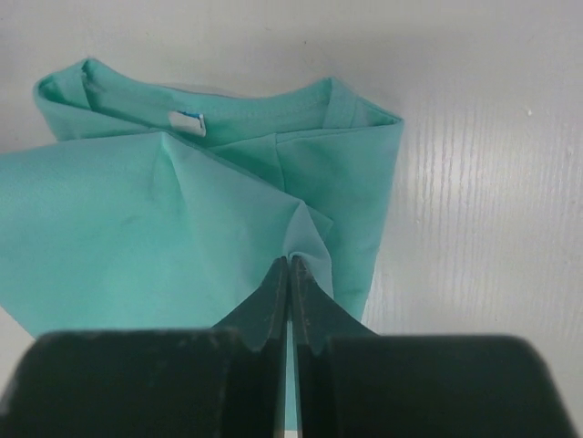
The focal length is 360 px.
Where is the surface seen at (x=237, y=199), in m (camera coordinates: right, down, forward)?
(-0.029, -0.013, 0.189)

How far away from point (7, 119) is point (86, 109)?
3.54 inches

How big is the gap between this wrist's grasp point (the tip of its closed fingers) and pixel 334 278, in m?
0.079

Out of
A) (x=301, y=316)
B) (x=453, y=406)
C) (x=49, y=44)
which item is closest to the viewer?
(x=453, y=406)

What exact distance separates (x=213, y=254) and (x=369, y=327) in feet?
0.393

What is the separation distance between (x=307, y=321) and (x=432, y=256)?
0.164m

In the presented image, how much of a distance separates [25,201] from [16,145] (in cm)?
10.7

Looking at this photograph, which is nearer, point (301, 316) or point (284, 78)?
point (301, 316)

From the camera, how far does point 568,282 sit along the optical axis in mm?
208

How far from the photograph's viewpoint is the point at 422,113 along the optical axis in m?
0.206

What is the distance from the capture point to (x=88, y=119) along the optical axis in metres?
0.236

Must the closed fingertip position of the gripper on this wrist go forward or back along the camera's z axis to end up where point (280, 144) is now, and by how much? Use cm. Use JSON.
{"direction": "forward", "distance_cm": 6.4}

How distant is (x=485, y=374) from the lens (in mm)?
30

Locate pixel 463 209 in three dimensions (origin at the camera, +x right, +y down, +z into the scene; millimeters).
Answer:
(103, -9, 213)

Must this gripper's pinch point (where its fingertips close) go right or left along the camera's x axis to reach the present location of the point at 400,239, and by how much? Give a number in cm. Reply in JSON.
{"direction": "right", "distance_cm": 7.0}

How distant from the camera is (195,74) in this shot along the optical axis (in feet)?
0.757

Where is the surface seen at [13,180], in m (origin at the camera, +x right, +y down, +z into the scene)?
(-0.162, -0.025, 0.204)

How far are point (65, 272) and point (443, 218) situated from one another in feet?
0.790

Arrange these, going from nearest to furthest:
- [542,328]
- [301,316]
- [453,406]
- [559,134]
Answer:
[453,406]
[301,316]
[559,134]
[542,328]

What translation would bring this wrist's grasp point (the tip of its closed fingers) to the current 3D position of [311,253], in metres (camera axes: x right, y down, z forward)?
(0.010, -0.004, 0.017)

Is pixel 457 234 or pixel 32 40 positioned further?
pixel 32 40

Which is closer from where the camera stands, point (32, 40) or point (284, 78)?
point (284, 78)

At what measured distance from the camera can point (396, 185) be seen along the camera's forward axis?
0.218 meters

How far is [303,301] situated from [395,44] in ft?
0.560

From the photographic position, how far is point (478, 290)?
0.221 meters

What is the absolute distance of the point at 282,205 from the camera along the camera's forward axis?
0.610 feet

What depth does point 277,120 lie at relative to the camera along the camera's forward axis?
21.7cm
